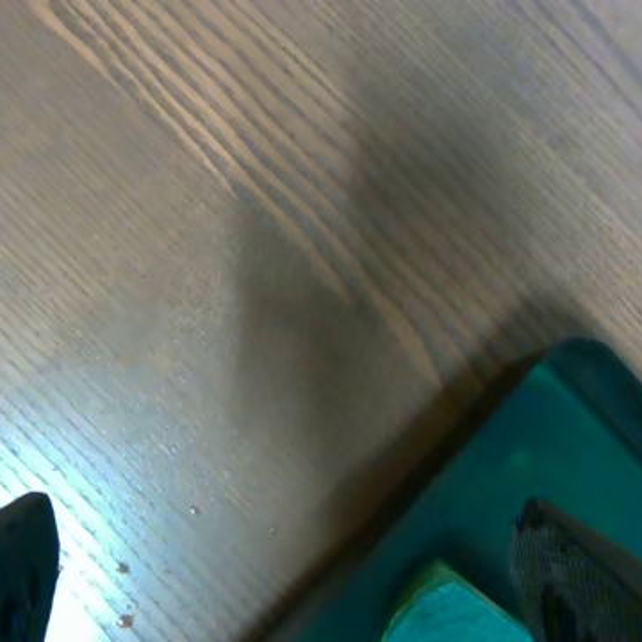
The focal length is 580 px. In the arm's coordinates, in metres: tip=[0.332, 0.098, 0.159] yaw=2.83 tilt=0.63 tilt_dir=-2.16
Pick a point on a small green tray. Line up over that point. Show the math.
Small green tray: at (580, 444)
Spot straight below the gripper: (209, 452)
Error right in the image ≈ 0.181 m
Error up in the image ≈ 0.002 m
Image right, in the arm's axes = (cos(yaw), sin(yaw)) = (cos(2.83), sin(2.83)) = (-0.952, 0.307)
Image up, in the arm's axes = (-sin(yaw), cos(yaw)) = (-0.307, -0.952)
Move = error right × image right + error up × image up = 0.181 × (-0.952, 0.307) + 0.002 × (-0.307, -0.952) = (-0.173, 0.054) m
New position = tip + move = (0.332, 0.098) + (-0.173, 0.054) = (0.159, 0.152) m
Length of the move = √((-0.173)² + 0.054²) = 0.181 m
Already lined up (within 0.02 m)? 0.181 ≥ 0.02, so no
